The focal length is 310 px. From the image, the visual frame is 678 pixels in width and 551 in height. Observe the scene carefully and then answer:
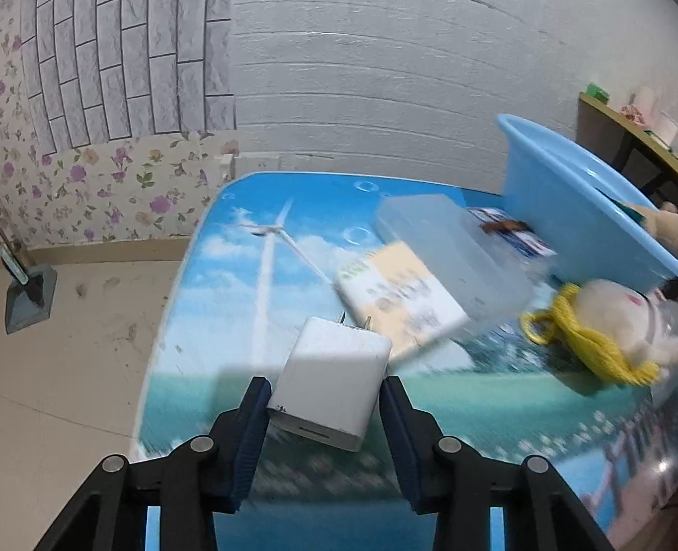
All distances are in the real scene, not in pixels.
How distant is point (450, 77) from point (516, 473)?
0.76m

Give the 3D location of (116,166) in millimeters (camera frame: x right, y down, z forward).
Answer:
(-609, -324, 660)

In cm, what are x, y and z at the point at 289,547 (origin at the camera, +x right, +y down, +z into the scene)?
(-1.8, 10.6, 8.6)

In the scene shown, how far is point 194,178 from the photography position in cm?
73.6

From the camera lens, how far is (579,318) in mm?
143

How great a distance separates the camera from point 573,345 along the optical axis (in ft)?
0.48

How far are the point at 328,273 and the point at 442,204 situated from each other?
101mm

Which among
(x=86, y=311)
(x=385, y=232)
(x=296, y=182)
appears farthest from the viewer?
(x=86, y=311)

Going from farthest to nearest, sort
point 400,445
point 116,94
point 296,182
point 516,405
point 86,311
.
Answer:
point 86,311, point 116,94, point 296,182, point 516,405, point 400,445

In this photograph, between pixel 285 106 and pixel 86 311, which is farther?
pixel 86 311

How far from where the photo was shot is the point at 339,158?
734 millimetres

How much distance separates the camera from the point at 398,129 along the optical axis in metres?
0.68

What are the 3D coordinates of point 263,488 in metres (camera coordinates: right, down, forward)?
(-0.031, 0.088, 0.103)

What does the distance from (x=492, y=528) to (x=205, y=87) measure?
0.81 meters

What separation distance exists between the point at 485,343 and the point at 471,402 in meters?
0.04

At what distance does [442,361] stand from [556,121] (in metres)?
0.87

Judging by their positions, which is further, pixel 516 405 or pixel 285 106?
pixel 285 106

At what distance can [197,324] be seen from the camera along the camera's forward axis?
159mm

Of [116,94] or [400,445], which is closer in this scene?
[400,445]

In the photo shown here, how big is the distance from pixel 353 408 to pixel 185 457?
0.06 m

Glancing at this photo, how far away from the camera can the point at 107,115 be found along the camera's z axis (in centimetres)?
54.8

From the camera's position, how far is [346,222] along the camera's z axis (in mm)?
239

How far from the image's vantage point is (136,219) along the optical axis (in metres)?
0.80
